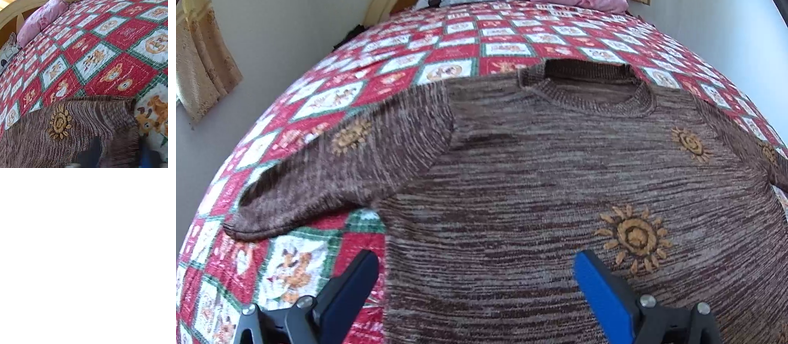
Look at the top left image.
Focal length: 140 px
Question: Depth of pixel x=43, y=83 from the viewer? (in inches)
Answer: 14.0

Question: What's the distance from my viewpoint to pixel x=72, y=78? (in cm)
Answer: 27.6

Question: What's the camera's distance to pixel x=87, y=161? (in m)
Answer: 0.079

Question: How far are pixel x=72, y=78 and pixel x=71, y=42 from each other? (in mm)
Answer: 182

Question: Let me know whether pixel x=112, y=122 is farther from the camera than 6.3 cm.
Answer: Yes.

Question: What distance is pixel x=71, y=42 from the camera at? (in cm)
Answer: 41.4

